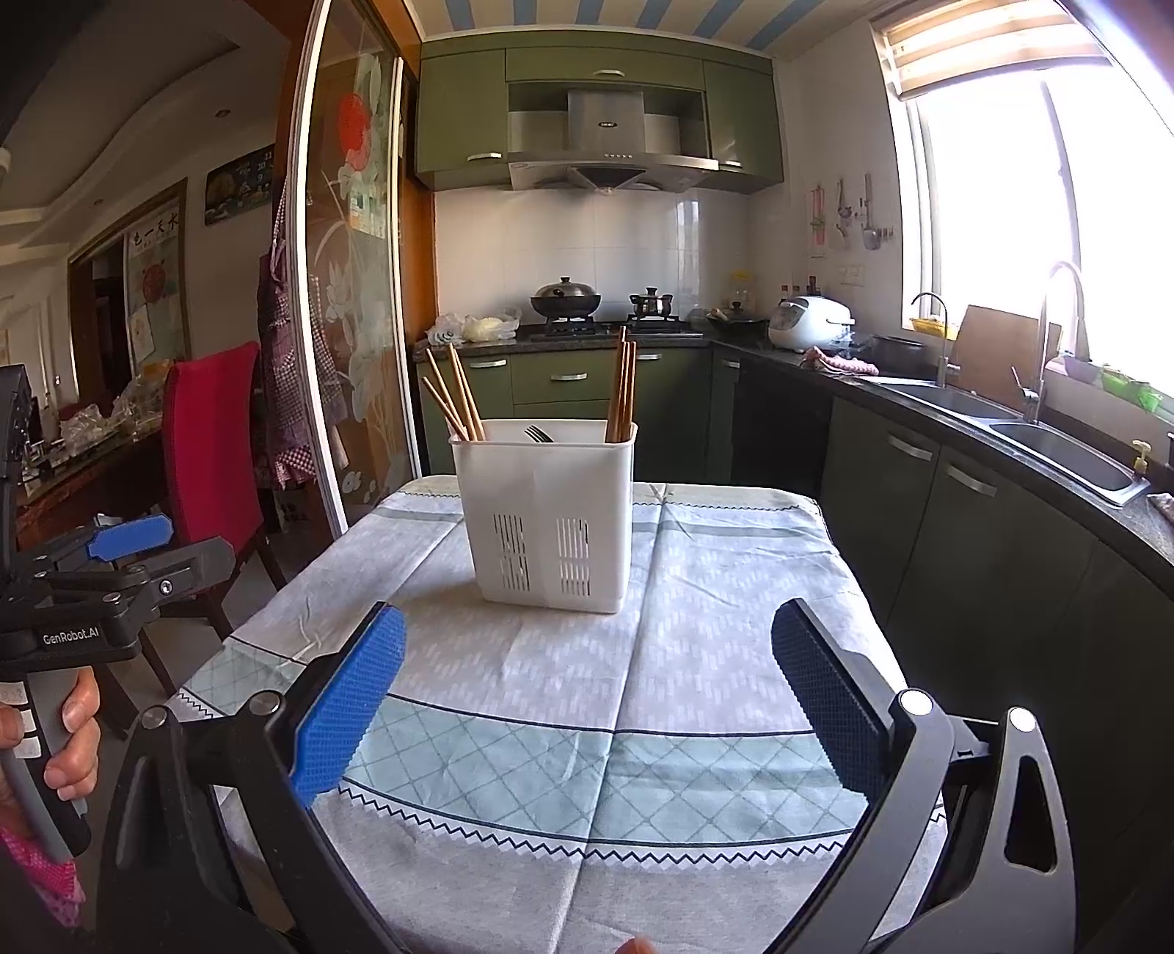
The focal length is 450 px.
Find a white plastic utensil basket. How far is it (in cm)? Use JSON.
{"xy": [548, 511], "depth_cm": 34.7}
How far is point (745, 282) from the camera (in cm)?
217.7
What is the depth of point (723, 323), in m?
1.856
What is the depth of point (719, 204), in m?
2.059
